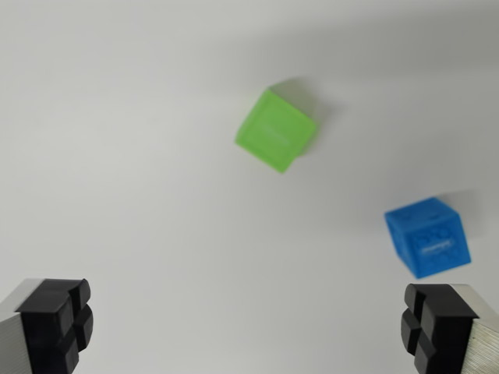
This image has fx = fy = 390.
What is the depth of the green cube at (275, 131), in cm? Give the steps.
Actual size ≈ 5.6 cm
Edges: (249, 114), (302, 149)
Size in the image = √((302 − 249)² + (149 − 114)²) = 64 px
Distance from the camera = focal length × actual size / size in the image = 390 × 5.6 / 64 = 34.1 cm
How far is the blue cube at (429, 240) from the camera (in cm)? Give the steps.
Actual size ≈ 6.9 cm
Edges: (417, 203), (439, 271)
Size in the image = √((439 − 417)² + (271 − 203)²) = 71 px
Distance from the camera = focal length × actual size / size in the image = 390 × 6.9 / 71 = 37.9 cm
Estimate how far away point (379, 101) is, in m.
0.39
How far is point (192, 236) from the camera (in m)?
0.43
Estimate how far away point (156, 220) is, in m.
0.42
